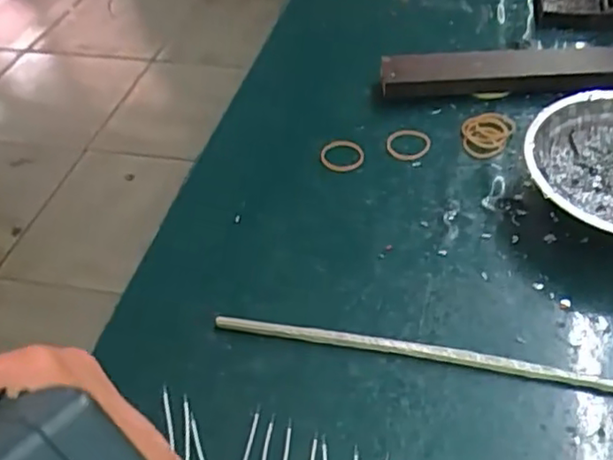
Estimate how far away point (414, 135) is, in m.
0.439
